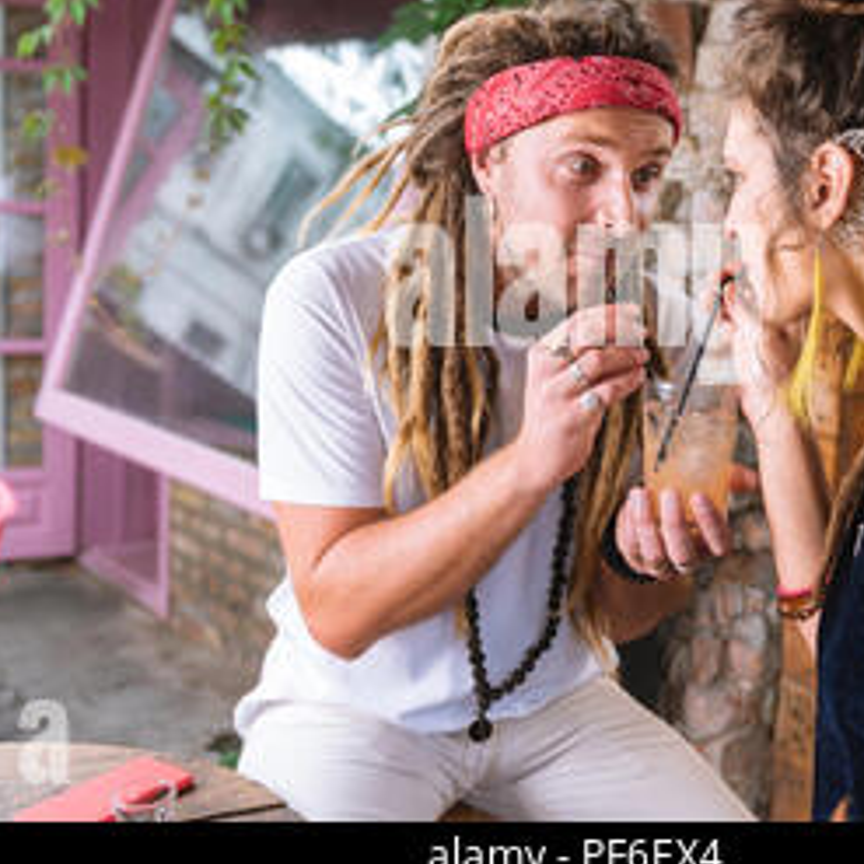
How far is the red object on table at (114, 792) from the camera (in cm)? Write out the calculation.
Edge pixels: (22, 822), (164, 759)
Actual size ≈ 15.3 cm
Apparent size = √((164 − 22)² + (822 − 759)²) = 155 px
Focal length ≈ 1280 px
Depth = focal length × actual size / apparent size = 1280 × 15.3 / 155 = 126.3 cm
